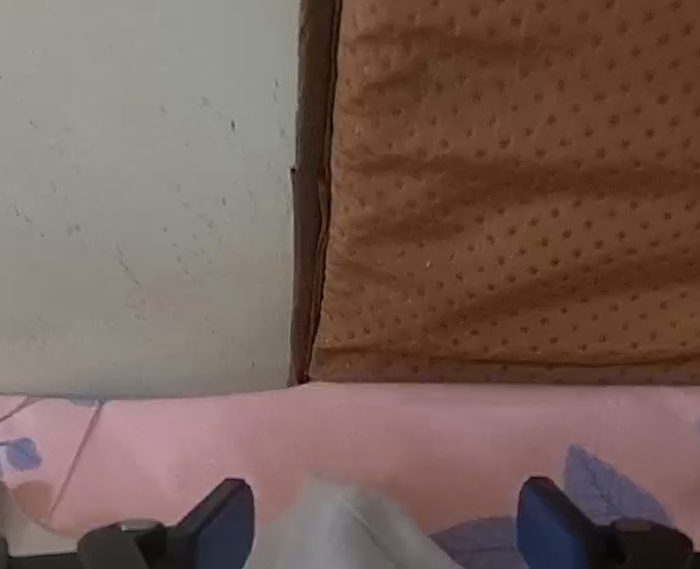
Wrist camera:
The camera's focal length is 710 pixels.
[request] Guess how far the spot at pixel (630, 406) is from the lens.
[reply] Roughly 19.3 centimeters from the viewpoint.
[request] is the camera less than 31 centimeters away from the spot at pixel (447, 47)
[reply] yes
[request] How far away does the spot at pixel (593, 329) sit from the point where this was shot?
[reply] Looks like 18.8 centimeters.
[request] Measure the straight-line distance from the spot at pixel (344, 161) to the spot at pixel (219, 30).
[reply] About 4.7 centimeters.
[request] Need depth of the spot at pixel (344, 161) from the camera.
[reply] It's roughly 18.6 centimeters from the lens.
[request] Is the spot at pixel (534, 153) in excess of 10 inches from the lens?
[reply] no
